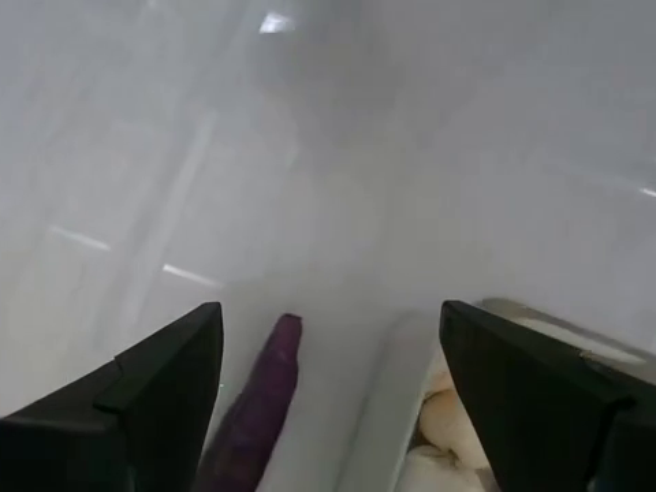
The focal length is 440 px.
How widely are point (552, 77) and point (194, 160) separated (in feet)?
0.76

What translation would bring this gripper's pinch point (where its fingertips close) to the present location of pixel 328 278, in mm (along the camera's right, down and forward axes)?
(-1, -2, 142)

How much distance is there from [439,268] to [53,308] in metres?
0.21

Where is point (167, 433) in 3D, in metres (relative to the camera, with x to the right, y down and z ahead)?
(-0.026, 0.031, 0.070)

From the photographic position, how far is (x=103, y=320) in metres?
0.23

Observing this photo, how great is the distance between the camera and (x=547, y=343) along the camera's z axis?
8.5 centimetres

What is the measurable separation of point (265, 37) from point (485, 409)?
0.24 meters

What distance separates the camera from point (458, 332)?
10.0cm

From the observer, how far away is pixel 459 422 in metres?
0.21

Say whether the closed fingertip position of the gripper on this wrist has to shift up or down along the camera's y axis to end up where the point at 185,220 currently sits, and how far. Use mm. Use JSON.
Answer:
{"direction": "up", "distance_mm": 34}

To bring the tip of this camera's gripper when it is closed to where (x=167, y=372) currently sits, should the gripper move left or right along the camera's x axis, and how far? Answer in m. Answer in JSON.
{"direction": "left", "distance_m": 0.026}

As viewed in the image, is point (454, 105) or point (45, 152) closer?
point (45, 152)

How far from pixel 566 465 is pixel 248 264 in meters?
0.19

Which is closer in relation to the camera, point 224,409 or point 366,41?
point 224,409

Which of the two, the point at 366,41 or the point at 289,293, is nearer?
the point at 289,293

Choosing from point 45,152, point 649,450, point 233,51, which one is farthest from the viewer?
point 233,51

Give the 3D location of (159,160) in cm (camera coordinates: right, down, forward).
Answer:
(-9.5, -4.8, 24.2)

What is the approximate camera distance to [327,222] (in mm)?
255

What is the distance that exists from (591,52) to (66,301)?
35.4 centimetres

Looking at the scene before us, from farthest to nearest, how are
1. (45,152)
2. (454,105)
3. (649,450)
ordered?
(454,105) → (45,152) → (649,450)

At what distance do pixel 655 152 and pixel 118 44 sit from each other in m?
0.34

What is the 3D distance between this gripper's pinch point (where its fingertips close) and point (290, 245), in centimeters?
14.3

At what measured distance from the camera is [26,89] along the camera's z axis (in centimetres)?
23.2

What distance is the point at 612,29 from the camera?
1.005 feet

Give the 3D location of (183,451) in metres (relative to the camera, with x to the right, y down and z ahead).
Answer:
(-0.026, 0.037, 0.077)

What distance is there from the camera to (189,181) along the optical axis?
0.799ft

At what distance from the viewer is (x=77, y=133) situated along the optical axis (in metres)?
0.23
